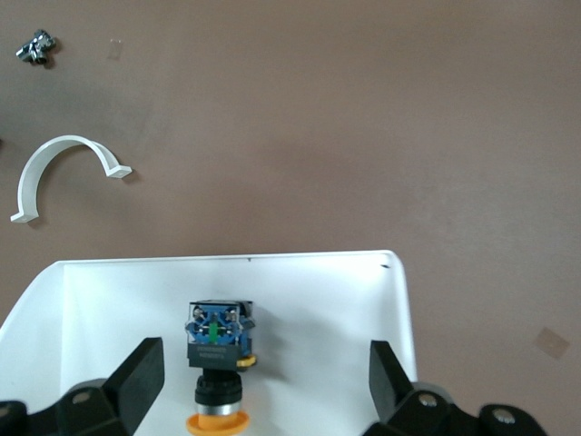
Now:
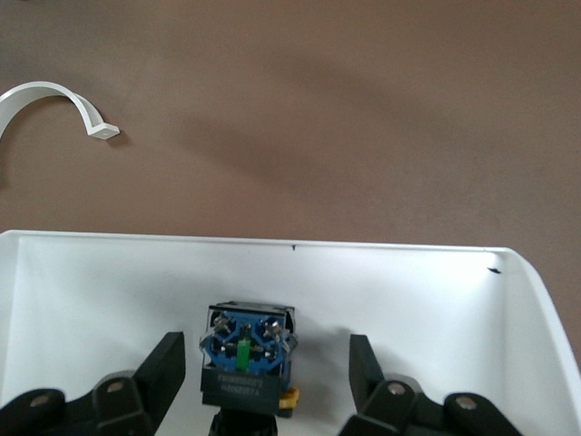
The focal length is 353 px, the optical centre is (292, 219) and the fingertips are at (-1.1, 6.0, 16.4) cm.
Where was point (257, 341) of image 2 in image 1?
[221, 323]
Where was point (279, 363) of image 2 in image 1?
[235, 337]
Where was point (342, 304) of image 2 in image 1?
[284, 296]
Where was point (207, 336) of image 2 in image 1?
[190, 322]
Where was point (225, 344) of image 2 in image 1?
[202, 327]
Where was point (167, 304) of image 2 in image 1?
[167, 305]
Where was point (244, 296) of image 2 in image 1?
[219, 295]
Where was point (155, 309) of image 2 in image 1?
[159, 309]
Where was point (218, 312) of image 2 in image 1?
[196, 306]
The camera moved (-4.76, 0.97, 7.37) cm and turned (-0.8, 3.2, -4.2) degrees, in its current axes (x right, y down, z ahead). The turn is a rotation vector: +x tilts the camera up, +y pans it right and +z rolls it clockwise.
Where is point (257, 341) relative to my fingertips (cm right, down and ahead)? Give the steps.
In image 1: (221, 323)
Lens distortion: small
Without the rotation = (221, 323) rotated by (0.8, -3.2, 4.2) degrees = (193, 313)
Disparity in x = 193 - 257 = -64 px
Pixels from centre = 193 - 292 = -99 px
Depth = (focal length × move right - pixels from centre × move ahead) / disparity = (353 × (-4.76) - (-99) × 7.37) / (-64) = (-1680.28 - (-729.63)) / (-64) = -950.65 / (-64) = 14.9 cm
Right of the camera = (x - centre x) × depth / focal length = (257 - 292) × 14.9 / 353 = -1.5 cm
Down from the camera = (y - centre y) × depth / focal length = (341 - 219) × 14.9 / 353 = 5.1 cm
From the fingertips = (right, down, depth) - fingertips = (-1.5, 5.1, 14.9) - (-1.1, 6.0, 16.4) = (-0.4, -0.9, -1.5) cm
Between the fingers? maybe
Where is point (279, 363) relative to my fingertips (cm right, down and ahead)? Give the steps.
In image 1: (235, 337)
Lens distortion: small
Without the rotation = (235, 337) rotated by (0.8, -3.2, 4.2) degrees = (206, 328)
Disparity in x = 206 - 279 = -73 px
Pixels from centre = 206 - 292 = -86 px
Depth = (focal length × move right - pixels from centre × move ahead) / disparity = (353 × (-4.76) - (-86) × 7.37) / (-73) = (-1680.28 - (-633.82)) / (-73) = -1046.46 / (-73) = 14.3 cm
Right of the camera = (x - centre x) × depth / focal length = (279 - 292) × 14.3 / 353 = -0.5 cm
Down from the camera = (y - centre y) × depth / focal length = (363 - 219) × 14.3 / 353 = 5.8 cm
From the fingertips = (right, down, depth) - fingertips = (-0.5, 5.8, 14.3) - (-1.1, 6.0, 16.4) = (0.6, -0.2, -2.1) cm
Between the fingers? yes
